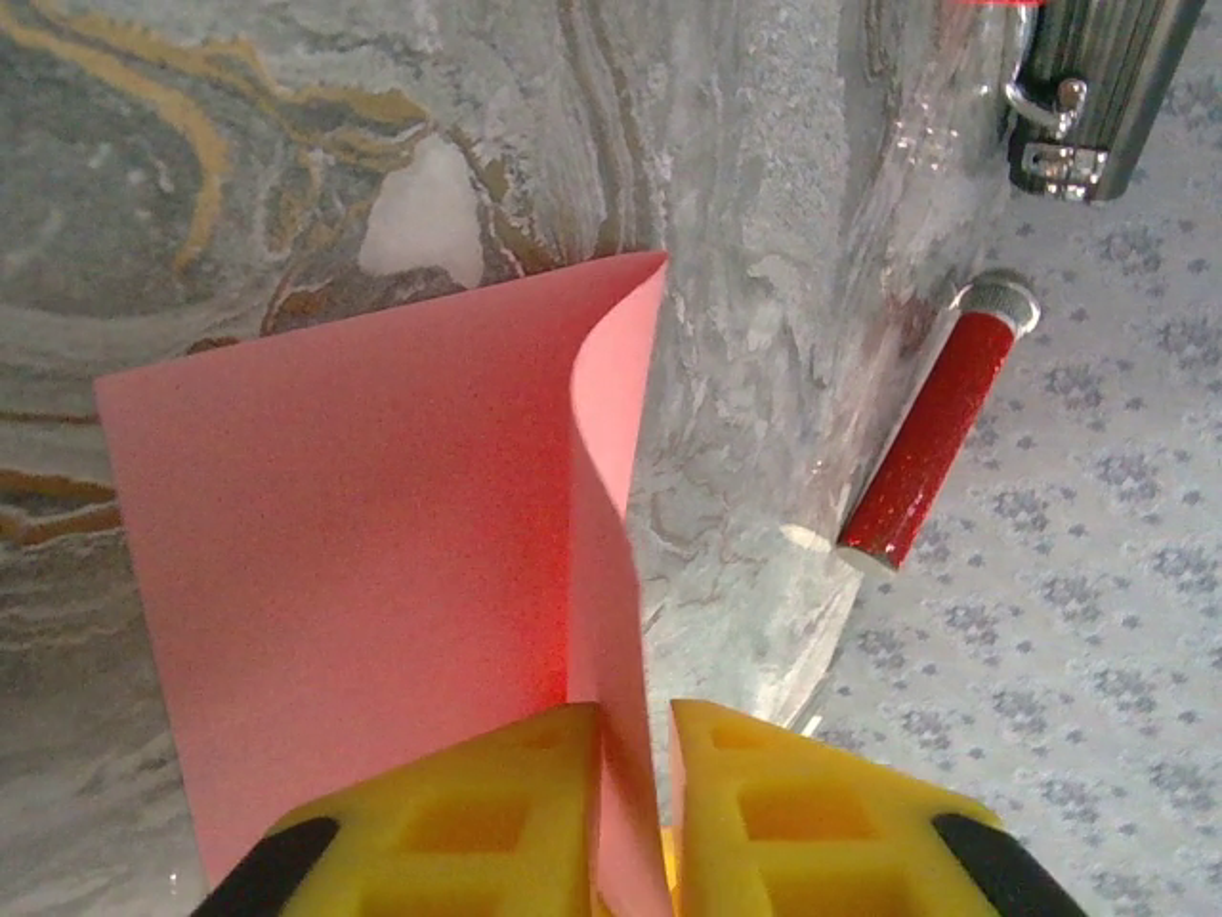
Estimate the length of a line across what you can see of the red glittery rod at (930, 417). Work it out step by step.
Real span ~ 3.8 cm
Endpoints: (911, 407), (966, 437)
Apparent span = sqrt((966 - 911)**2 + (437 - 407)**2) = 63 px
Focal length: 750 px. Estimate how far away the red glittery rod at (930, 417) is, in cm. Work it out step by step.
Depth = focal length * real span / apparent span = 750 * 3.8 / 63 = 45.2 cm
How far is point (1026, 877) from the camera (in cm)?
5.5
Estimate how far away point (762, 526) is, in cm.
29.0
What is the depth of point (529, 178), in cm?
10.6
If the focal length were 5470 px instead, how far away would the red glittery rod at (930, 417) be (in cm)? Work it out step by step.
Depth = focal length * real span / apparent span = 5470 * 3.8 / 63 = 329.9 cm
